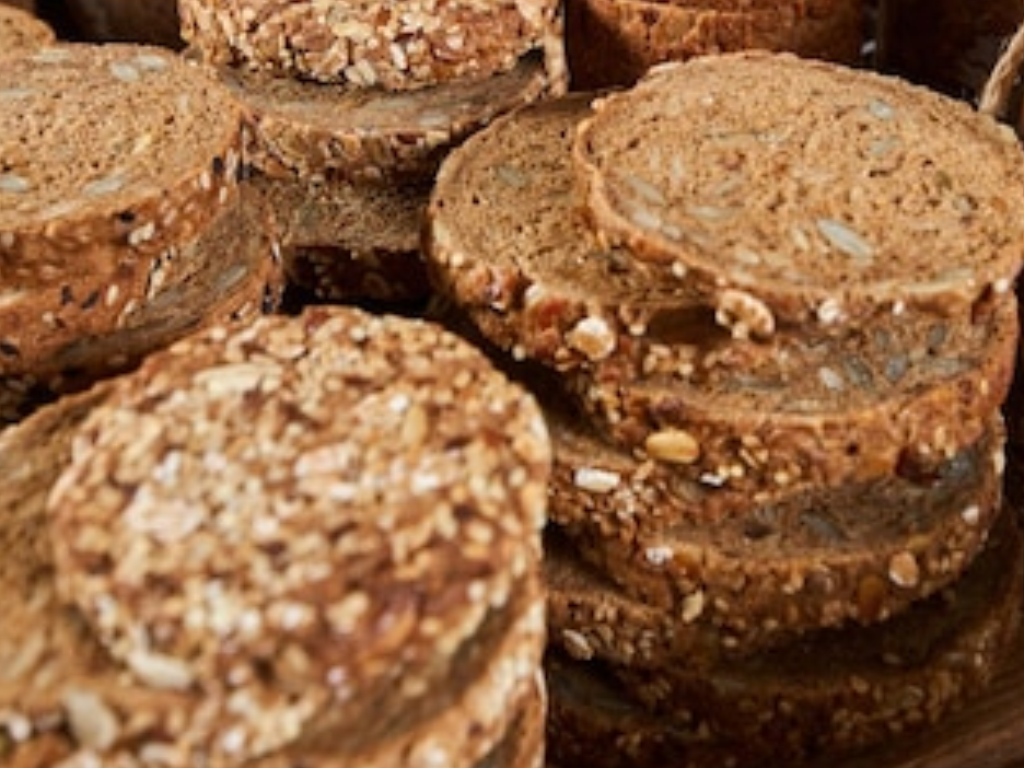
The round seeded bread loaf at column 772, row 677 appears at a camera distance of 50 centimetres.
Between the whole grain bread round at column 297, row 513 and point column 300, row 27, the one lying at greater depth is point column 300, row 27.
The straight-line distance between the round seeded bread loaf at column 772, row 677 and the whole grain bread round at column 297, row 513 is 13 centimetres.
